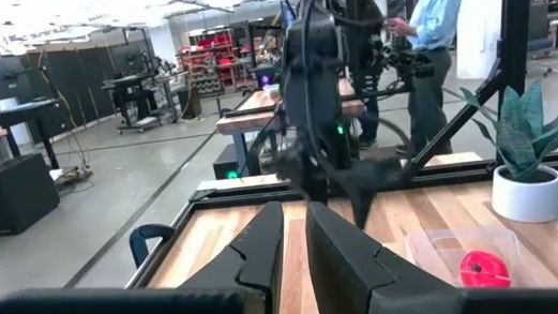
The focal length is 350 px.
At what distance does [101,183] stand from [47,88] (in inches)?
46.06

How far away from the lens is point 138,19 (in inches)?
192.79

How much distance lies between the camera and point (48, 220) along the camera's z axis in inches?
118.97

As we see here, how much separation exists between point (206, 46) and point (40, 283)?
3.872 meters

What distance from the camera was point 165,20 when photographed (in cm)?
496.8

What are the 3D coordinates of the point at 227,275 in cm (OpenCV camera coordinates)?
(-0.9, 2.1, 6.1)

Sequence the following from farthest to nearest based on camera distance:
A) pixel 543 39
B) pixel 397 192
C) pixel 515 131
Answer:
pixel 543 39 → pixel 397 192 → pixel 515 131

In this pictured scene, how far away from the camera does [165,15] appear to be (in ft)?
16.163

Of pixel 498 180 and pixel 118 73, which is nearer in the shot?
pixel 498 180

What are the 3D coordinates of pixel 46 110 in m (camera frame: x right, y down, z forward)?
(-2.385, -0.472, 3.457)

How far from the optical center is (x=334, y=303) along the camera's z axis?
7.8cm

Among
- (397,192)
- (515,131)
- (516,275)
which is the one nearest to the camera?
(516,275)

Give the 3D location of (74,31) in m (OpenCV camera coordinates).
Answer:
(-2.904, -1.777, 4.802)

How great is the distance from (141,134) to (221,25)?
2018mm

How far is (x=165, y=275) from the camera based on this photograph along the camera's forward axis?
0.616 metres

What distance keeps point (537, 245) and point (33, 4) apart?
5.895 m

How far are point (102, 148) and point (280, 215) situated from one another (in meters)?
5.563

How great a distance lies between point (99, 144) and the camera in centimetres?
514.0

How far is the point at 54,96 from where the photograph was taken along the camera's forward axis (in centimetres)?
364.5

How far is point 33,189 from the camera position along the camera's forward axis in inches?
118.27

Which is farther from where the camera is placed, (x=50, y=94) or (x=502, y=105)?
(x=50, y=94)

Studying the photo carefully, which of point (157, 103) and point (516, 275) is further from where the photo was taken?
point (157, 103)

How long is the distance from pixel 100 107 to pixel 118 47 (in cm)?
94.6
